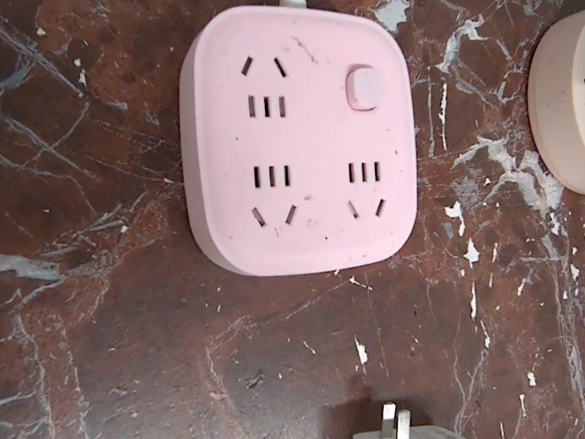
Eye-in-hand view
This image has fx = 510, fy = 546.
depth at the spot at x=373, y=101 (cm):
21.4
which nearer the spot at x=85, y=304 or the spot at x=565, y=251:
spot at x=85, y=304
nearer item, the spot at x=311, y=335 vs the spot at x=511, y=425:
spot at x=311, y=335
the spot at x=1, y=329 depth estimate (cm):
18.2
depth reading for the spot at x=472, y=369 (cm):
27.6
